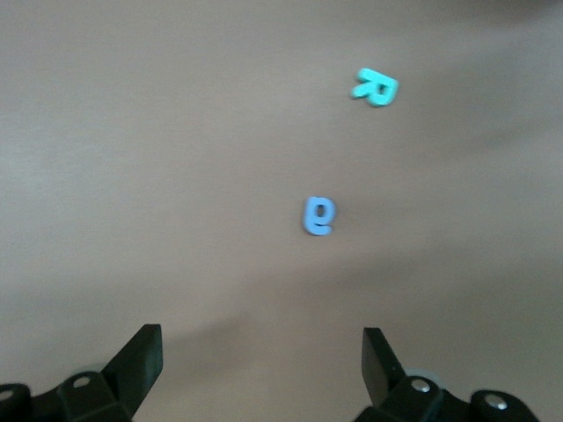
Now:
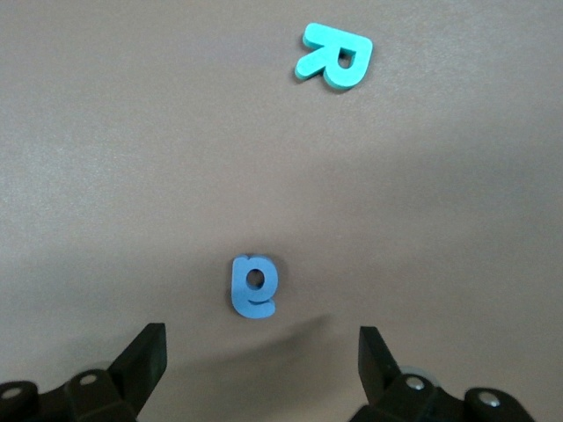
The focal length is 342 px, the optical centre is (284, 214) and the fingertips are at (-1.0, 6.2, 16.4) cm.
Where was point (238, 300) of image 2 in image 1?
[308, 222]
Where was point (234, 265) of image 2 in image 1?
[307, 201]
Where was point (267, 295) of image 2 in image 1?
[328, 221]
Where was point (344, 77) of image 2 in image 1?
[380, 100]
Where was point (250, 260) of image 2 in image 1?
[318, 199]
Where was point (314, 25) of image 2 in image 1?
[364, 69]
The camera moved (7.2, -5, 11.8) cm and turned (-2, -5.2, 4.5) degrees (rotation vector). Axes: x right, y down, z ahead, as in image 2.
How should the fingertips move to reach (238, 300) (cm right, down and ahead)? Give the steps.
Same point in image 1: (308, 222)
Lens distortion: small
Without the rotation = (308, 222) rotated by (2, 5.2, -4.5) degrees = (340, 207)
Parallax in x = 340 − 238 = 102 px
Pixels from centre = 340 − 284 = 56 px
Depth = (focal length × move right − pixels from centre × move ahead) ÷ parallax = (342 × 7.2 − 56 × 11.8) ÷ 102 = (2462.4 − 660.8) ÷ 102 = 1801.6 ÷ 102 = 17.7 cm
Right of the camera = (x − centre x) × depth ÷ focal length = (238 − 284) × 17.7 ÷ 342 = -2.4 cm
Down from the camera = (y − centre y) × depth ÷ focal length = (300 − 214) × 17.7 ÷ 342 = 4.5 cm
From the fingertips = (right, down, depth) − fingertips = (-2.4, 4.5, 17.7) − (-1.0, 6.2, 16.4) = (-1.4, -1.7, 1.3) cm
Between the fingers? maybe
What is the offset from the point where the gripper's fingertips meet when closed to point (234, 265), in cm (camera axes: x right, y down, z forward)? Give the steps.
Same point in image 1: (307, 201)
Lens distortion: small
Without the rotation = (307, 201) rotated by (2, 5.2, -4.5) degrees = (337, 186)
Parallax in x = 337 − 234 = 103 px
Pixels from centre = 337 − 284 = 53 px
Depth = (focal length × move right − pixels from centre × move ahead) ÷ parallax = (342 × 7.2 − 53 × 11.8) ÷ 103 = (2462.4 − 625.4) ÷ 103 = 1837 ÷ 103 = 17.8 cm
Right of the camera = (x − centre x) × depth ÷ focal length = (234 − 284) × 17.8 ÷ 342 = -2.6 cm
Down from the camera = (y − centre y) × depth ÷ focal length = (265 − 214) × 17.8 ÷ 342 = 2.7 cm
From the fingertips = (right, down, depth) − fingertips = (-2.6, 2.7, 17.8) − (-1.0, 6.2, 16.4) = (-1.6, -3.5, 1.4) cm
Between the fingers? no
